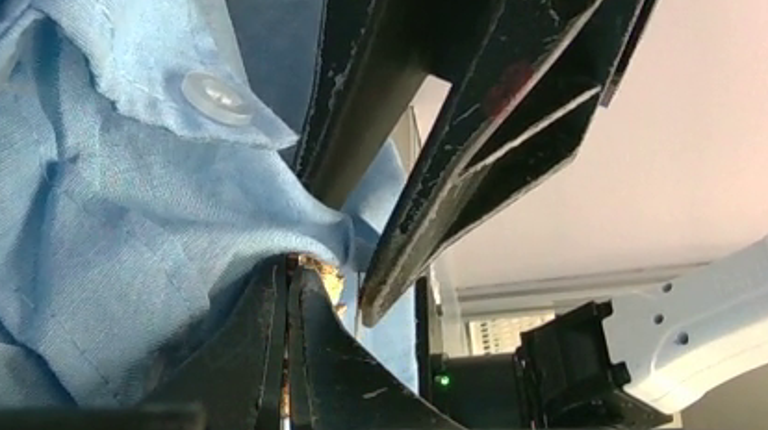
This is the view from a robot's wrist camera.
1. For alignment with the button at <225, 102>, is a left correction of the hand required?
Yes
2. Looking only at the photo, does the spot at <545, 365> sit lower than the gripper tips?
Yes.
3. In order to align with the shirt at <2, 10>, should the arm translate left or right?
Left for the shirt at <2, 10>.
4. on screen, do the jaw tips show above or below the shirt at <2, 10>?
In the picture, the jaw tips are below the shirt at <2, 10>.
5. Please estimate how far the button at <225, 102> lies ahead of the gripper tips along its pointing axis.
The button at <225, 102>: 0.3 in.
